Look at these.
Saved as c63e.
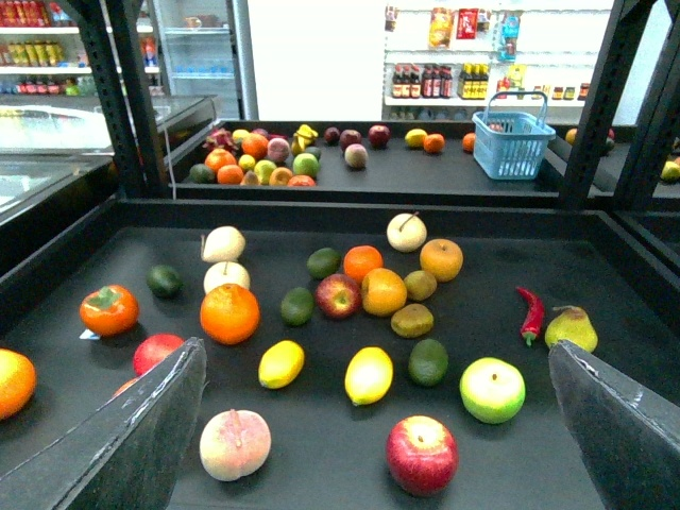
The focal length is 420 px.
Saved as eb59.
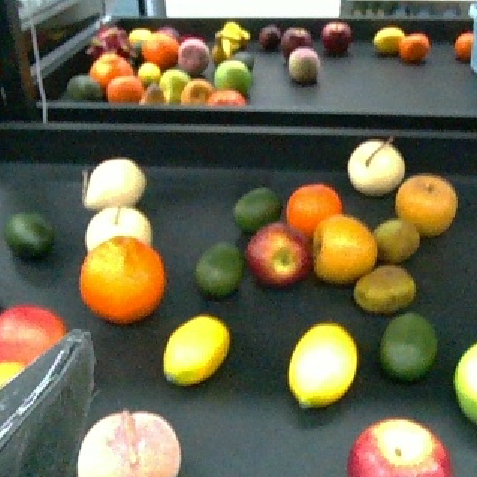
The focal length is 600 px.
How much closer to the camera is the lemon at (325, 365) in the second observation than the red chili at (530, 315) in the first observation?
18.1 centimetres
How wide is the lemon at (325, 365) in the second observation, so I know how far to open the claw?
7.0 centimetres
